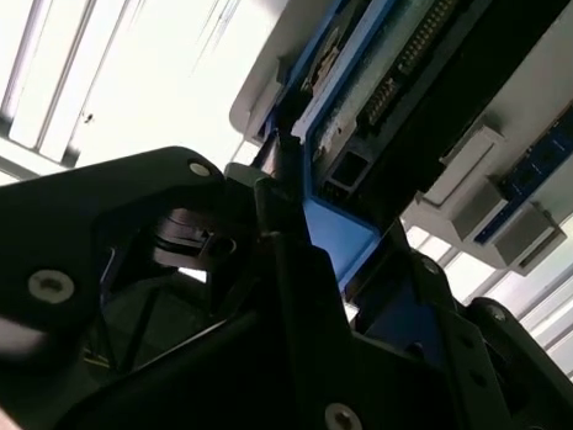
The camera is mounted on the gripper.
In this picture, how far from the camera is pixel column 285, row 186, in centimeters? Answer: around 12.2 centimeters
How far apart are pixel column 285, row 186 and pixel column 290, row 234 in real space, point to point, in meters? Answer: around 0.028 meters
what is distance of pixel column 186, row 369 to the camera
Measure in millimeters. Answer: around 69 millimeters
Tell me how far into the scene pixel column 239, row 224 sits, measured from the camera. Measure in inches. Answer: around 4.4 inches
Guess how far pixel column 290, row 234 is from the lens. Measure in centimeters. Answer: around 9.7 centimeters
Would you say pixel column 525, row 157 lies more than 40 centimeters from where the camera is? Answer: no
